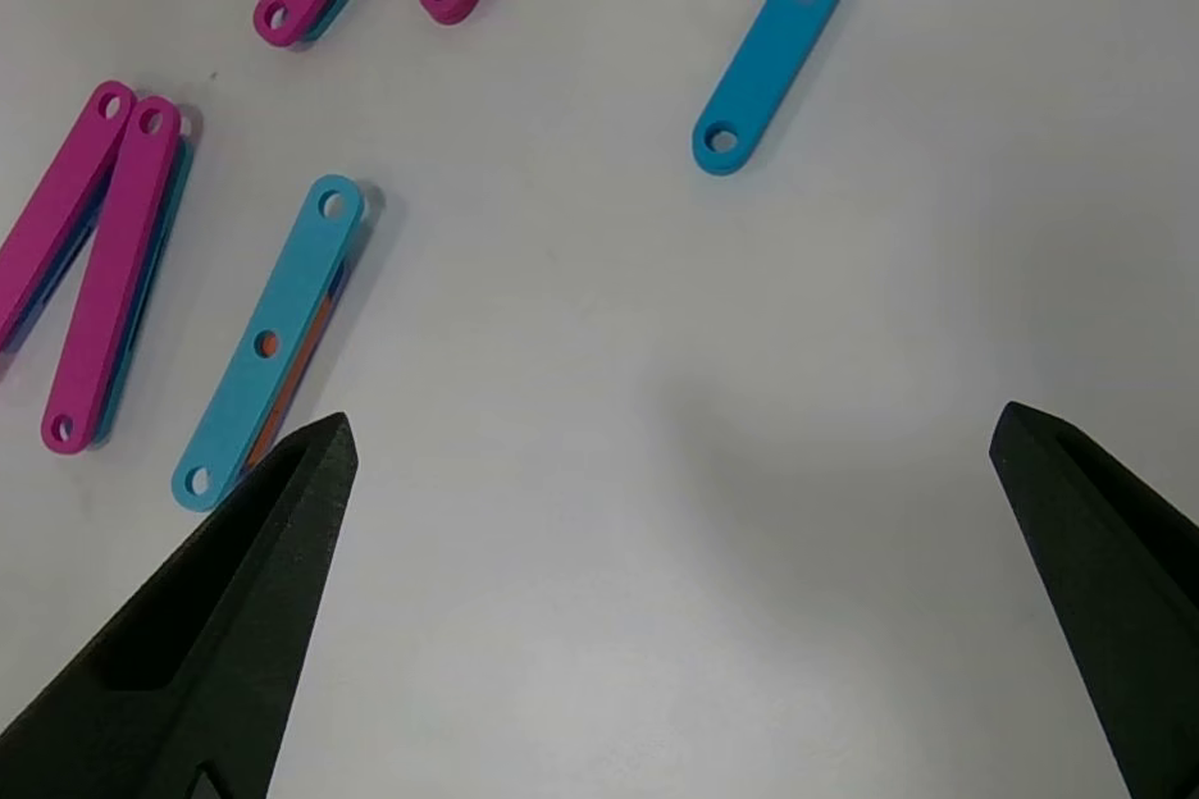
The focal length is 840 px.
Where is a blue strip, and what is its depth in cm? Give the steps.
Location: (753, 94)
Edges: (730, 62), (786, 94)
Size in pixels = √((786 - 730)² + (94 - 62)²) = 64 px
Physical size ≈ 1.9 cm
Depth = focal length × physical size / size in pixels = 840 × 1.9 / 64 = 24.9 cm
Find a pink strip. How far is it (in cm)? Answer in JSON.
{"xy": [82, 161], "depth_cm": 29.5}
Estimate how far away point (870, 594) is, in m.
0.229
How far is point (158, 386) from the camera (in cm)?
29.3
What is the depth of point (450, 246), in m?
0.270
